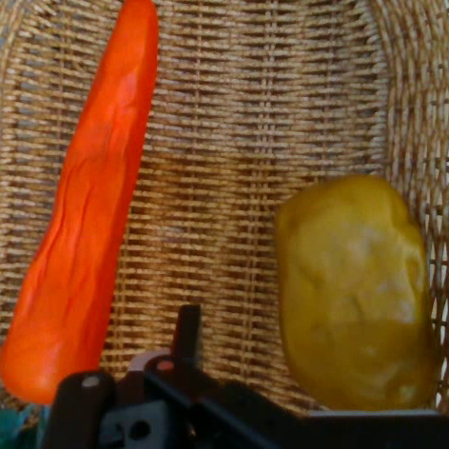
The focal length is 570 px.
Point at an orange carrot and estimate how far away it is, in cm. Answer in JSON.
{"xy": [97, 212], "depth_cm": 23.1}
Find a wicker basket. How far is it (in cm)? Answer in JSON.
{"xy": [249, 136], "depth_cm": 25.4}
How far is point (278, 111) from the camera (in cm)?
25.1
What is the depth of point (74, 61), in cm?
26.0
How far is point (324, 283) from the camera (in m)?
0.20
